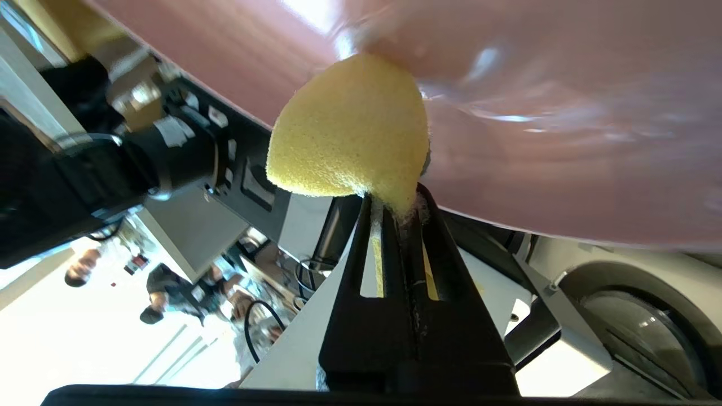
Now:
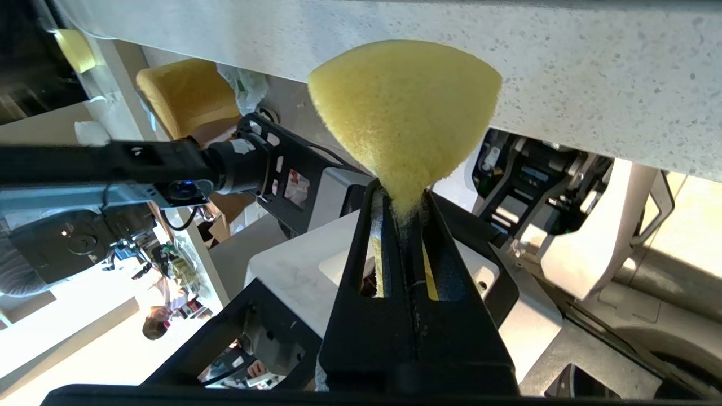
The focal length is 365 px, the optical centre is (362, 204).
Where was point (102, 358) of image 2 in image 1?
[45, 306]
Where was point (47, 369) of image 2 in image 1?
out of view
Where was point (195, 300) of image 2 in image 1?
[140, 255]
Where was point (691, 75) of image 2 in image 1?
out of view
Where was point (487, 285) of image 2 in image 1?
[519, 317]
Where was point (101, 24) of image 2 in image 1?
out of view
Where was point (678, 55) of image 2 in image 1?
out of view
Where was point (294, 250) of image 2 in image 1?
[295, 355]
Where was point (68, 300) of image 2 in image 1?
out of view
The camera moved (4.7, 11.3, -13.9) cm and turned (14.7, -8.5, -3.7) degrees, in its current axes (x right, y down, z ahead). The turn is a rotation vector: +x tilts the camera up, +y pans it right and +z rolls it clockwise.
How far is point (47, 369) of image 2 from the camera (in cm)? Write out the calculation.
In image 1: out of view, so can't triangulate
Depth ≈ 312.9 cm
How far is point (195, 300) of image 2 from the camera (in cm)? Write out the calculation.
In image 1: (140, 255)
Lens distortion: small
With the camera's turn undone = (140, 255) rotated by (-14.7, 8.5, 3.7) degrees = (192, 335)
Parallax in y = 335 − 300 = 35 px
Pixels from centre = 335 − 204 = 131 px
Depth = (focal length × move down − pixels from centre × move ahead) ÷ parallax = (365 × 11.3 − 131 × (-13.9)) ÷ 35 = (4124.5 − (-1820.9)) ÷ 35 = 5945.4 ÷ 35 = 169.9 cm
